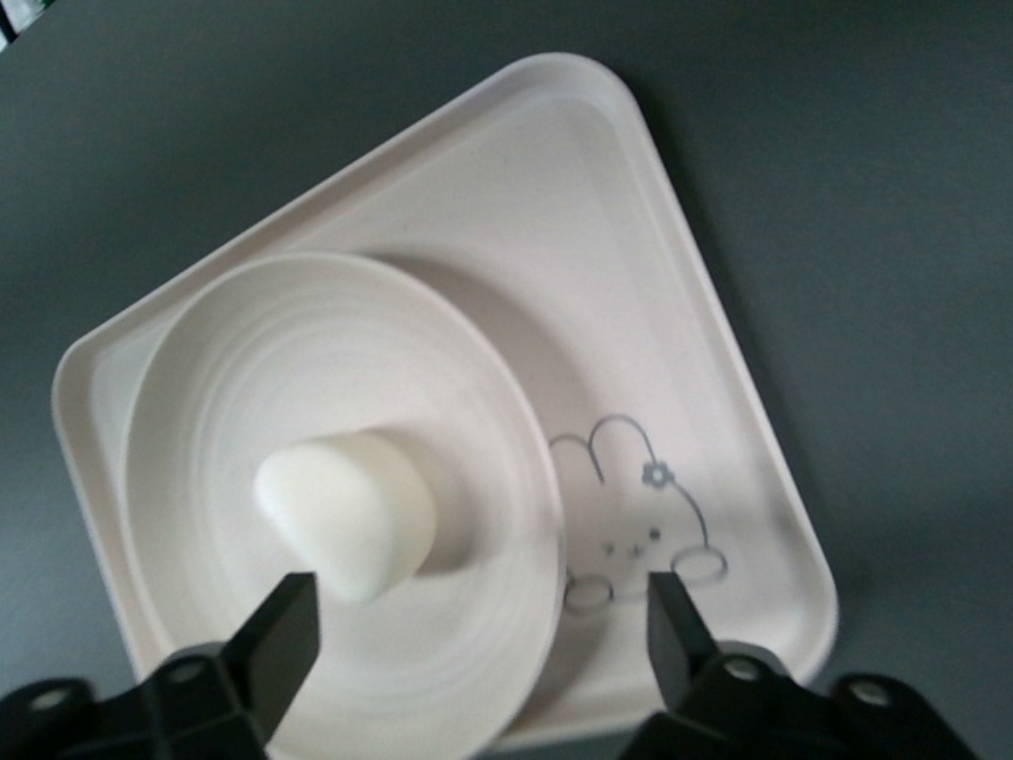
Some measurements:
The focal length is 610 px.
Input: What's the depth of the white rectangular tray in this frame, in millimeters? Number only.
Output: 215
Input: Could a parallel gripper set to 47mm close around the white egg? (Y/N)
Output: N
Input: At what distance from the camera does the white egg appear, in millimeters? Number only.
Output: 219
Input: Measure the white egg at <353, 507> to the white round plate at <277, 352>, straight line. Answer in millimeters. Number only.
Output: 77
